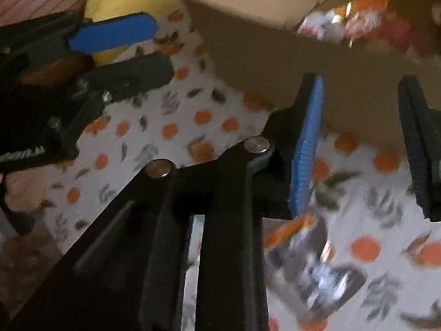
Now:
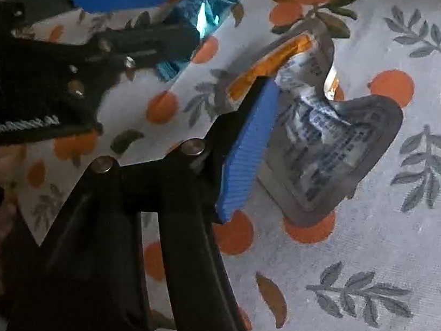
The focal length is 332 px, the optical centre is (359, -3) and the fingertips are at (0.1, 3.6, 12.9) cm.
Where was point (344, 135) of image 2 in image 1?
[333, 284]
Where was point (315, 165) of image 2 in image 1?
[316, 296]
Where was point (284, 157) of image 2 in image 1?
[297, 289]
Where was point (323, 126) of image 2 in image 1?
[320, 279]
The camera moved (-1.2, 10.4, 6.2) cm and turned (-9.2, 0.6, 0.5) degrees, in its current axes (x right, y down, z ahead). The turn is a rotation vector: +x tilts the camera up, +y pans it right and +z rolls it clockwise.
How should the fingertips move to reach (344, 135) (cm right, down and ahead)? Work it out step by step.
In image 1: (333, 284)
Lens distortion: too large to triangulate
Depth ≈ 11.9 cm
Right of the camera ≈ -0.6 cm
Down from the camera ≈ 5.3 cm
From the fingertips = (right, down, depth) - fingertips = (-0.6, 5.3, 11.9) - (0.1, 3.6, 12.9) = (-0.7, 1.7, -1.0) cm
Between the fingers? maybe
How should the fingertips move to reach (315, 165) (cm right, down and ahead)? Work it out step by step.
In image 1: (316, 296)
Lens distortion: too large to triangulate
Depth ≈ 11.6 cm
Right of the camera ≈ -1.7 cm
Down from the camera ≈ 6.5 cm
From the fingertips = (right, down, depth) - fingertips = (-1.7, 6.5, 11.6) - (0.1, 3.6, 12.9) = (-1.8, 2.9, -1.3) cm
Between the fingers? no
